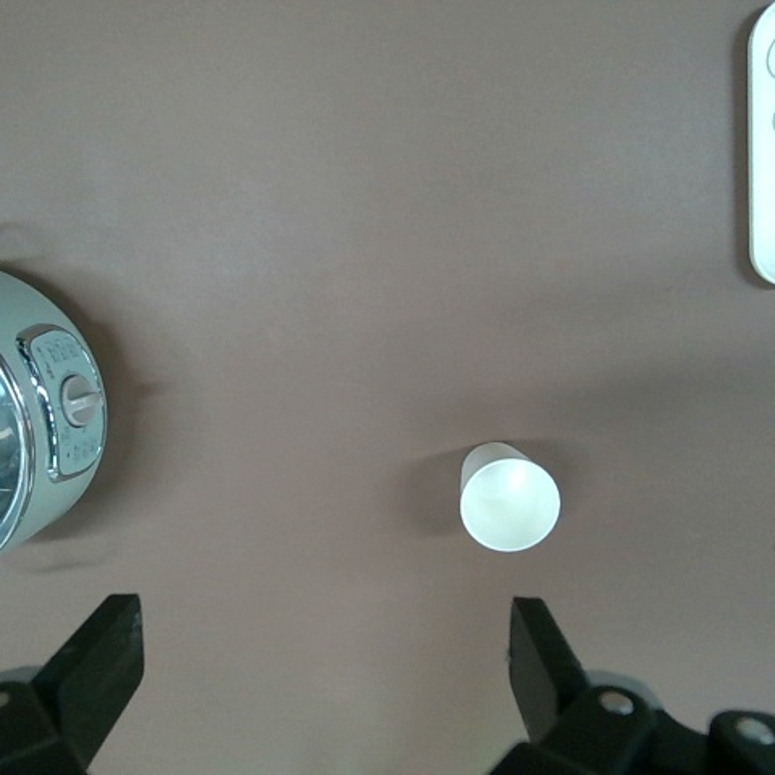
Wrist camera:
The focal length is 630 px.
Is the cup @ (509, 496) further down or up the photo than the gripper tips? Up
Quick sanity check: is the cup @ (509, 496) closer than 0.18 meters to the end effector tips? No
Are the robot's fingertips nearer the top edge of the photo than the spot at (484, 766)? Yes
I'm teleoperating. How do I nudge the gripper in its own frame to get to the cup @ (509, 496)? Right 0.123 meters, down 0.046 meters and forward 0.324 meters
